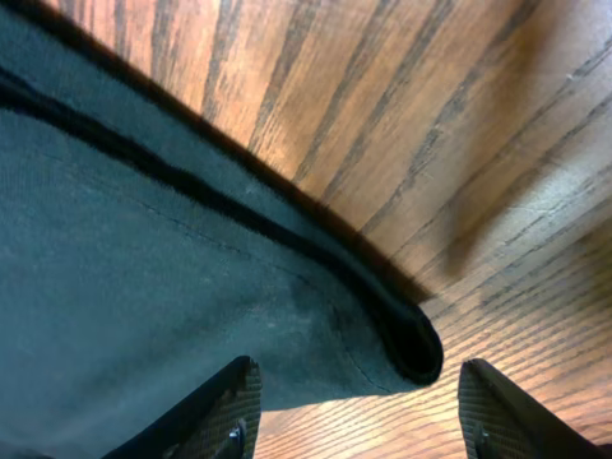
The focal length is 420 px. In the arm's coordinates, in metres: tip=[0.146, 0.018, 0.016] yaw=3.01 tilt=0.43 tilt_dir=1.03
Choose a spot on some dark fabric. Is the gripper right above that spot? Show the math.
Dark fabric: pixel (145, 269)
Spot straight below the gripper: (375, 289)
Gap right in the picture ≈ -0.072 m
Gap up in the picture ≈ -0.011 m (as if seen from straight overhead; perspective puts the point's pixel above the landing spot)
Picture right, in the arm's axes = (cos(yaw), sin(yaw)) = (cos(3.01), sin(3.01)) = (-0.991, 0.131)
Picture up, in the arm's axes = (-sin(yaw), cos(yaw)) = (-0.131, -0.991)
Move = gap right × picture right + gap up × picture up = -0.072 × (-0.991, 0.131) + (-0.011) × (-0.131, -0.991) = (0.073, 0.001) m
Target = tip + move = (0.146, 0.018) + (0.073, 0.001) = (0.219, 0.019) m
Length of the move = √(0.073² + 0.001²) = 0.073 m
Lined up (within 0.02 m)? 0.073 ≥ 0.02, so no
